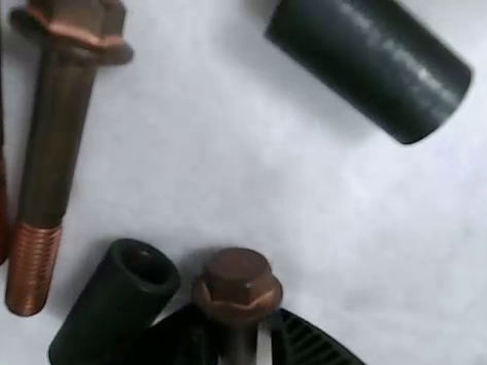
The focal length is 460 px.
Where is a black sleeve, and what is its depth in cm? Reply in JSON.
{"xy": [115, 306], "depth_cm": 10.9}
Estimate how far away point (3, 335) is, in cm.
12.7
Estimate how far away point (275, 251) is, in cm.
11.5
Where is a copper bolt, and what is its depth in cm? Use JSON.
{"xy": [239, 294], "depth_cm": 10.7}
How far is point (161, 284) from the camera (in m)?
0.112
